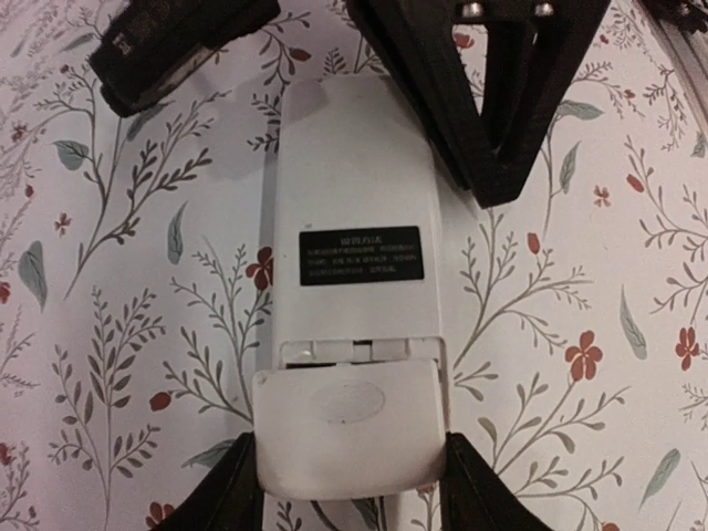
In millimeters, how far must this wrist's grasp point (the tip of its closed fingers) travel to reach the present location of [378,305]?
43

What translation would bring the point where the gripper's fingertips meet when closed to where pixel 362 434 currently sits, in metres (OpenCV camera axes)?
(0.002, -0.010, -0.006)

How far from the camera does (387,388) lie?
0.091 metres

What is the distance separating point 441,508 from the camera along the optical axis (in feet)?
0.287

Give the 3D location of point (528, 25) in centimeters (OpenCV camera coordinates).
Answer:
(5.8, -7.6, 9.7)

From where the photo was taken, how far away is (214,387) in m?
0.119

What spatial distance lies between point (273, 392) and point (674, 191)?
200 mm

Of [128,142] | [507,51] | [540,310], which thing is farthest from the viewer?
[128,142]

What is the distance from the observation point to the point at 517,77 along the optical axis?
0.104 m

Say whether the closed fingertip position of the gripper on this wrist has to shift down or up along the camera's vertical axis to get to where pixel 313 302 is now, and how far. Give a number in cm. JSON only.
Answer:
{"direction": "up", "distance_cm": 4.0}

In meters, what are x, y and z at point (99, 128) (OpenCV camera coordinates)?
(-0.123, -0.064, 0.149)

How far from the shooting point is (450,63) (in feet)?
0.269

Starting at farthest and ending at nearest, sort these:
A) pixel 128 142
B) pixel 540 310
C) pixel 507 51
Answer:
pixel 128 142, pixel 540 310, pixel 507 51

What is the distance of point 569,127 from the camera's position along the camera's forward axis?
0.482 ft

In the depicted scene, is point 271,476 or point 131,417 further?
point 131,417

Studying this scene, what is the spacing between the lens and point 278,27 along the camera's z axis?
16.3 cm

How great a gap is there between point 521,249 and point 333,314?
75 millimetres

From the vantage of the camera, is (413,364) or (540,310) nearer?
(413,364)

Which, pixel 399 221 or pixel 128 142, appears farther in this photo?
pixel 128 142

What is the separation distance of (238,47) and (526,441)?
0.691 ft

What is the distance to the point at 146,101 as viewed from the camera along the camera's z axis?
8.6 cm

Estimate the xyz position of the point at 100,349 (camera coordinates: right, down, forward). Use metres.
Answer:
(-0.098, 0.035, 0.122)

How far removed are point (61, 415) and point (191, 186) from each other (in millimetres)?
111

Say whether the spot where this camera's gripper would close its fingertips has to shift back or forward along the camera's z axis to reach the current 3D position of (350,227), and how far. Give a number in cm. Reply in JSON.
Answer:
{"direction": "forward", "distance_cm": 2.2}

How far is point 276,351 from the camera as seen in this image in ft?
0.353

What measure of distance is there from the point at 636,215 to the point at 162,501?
8.96 inches

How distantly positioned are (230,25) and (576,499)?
0.628ft
